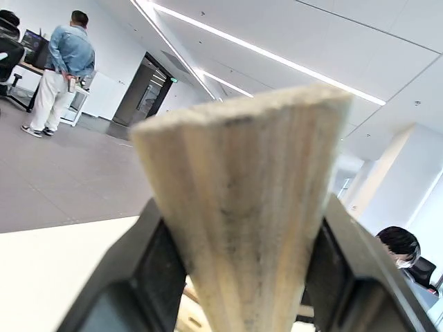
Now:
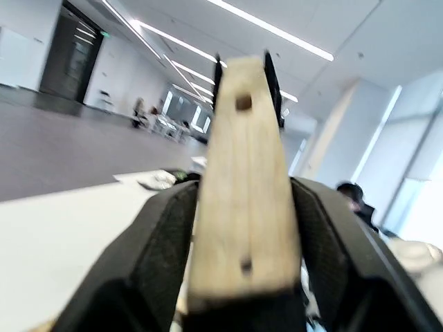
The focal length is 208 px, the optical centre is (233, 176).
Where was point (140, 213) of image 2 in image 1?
on the gripper
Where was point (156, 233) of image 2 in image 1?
on the gripper
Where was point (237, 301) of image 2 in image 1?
on the gripper
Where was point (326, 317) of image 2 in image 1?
on the gripper
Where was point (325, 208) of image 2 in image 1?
on the gripper
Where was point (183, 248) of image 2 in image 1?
on the gripper
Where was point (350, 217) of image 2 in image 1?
on the gripper
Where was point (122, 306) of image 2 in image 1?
on the gripper
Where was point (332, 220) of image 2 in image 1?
on the gripper
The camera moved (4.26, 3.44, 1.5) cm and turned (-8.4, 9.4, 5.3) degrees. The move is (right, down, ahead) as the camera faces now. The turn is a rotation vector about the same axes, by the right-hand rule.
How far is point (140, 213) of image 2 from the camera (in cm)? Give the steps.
Same point in image 1: it moves with the camera, so can't triangulate
Depth: about 6.8 cm
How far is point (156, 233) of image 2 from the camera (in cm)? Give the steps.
Same point in image 1: it moves with the camera, so can't triangulate
Depth: about 6.1 cm
